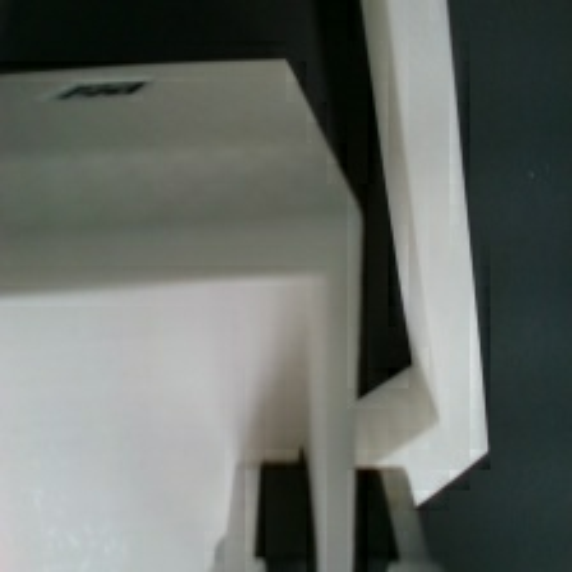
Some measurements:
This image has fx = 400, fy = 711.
**Question:** distance camera the surface at column 466, row 537
I need it in inches.
**Answer:** 8.9 in, roughly.

**Question:** How much distance separates the camera from the surface at column 547, row 333? I need it in inches.
**Answer:** It's 8.1 in away.

**Question:** Pick the farther one: the surface at column 376, row 427 or the surface at column 417, row 105.
**Answer:** The farther one is the surface at column 376, row 427.

**Question:** Estimate the camera's range to the surface at column 407, row 450. I need it in inches.
**Answer:** 6.9 in, roughly.

**Question:** camera to the surface at column 432, row 524 distance pls
I need it in inches.
**Answer:** It's about 8.7 in away.

**Question:** What depth does the camera see the surface at column 440, row 164 at? I need it in inches.
**Answer:** It's about 6.0 in away.

**Question:** Estimate, in the real 3D scene, the distance from the surface at column 466, row 537 to the surface at column 376, row 427. I need it in inches.
**Answer:** Around 3.3 in.

